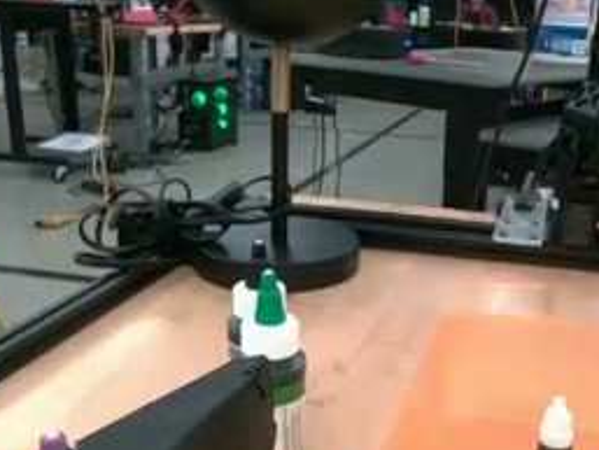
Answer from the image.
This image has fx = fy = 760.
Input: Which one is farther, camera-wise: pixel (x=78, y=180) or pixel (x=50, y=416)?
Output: Probably pixel (x=78, y=180).
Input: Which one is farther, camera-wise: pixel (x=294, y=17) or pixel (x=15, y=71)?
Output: Probably pixel (x=15, y=71).
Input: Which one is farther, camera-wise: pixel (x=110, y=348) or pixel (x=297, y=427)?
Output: Probably pixel (x=110, y=348).
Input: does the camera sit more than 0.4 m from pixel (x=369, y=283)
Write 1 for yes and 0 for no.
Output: 1
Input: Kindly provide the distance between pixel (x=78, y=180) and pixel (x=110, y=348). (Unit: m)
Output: I get 3.841 m.
